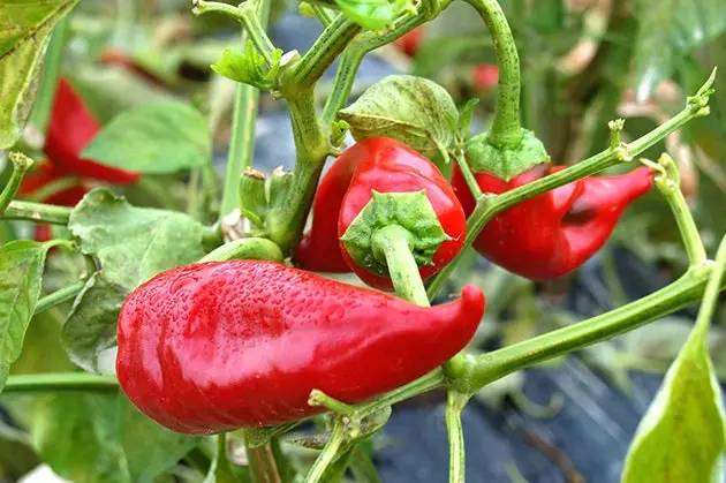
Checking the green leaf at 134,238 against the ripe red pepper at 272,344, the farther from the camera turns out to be the green leaf.
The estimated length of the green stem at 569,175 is 0.10 m.
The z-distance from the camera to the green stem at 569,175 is 0.41 m.
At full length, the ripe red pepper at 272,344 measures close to 0.10 m.
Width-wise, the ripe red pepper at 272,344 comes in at 0.04 m.
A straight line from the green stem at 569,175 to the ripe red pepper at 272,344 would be 0.10 m long.
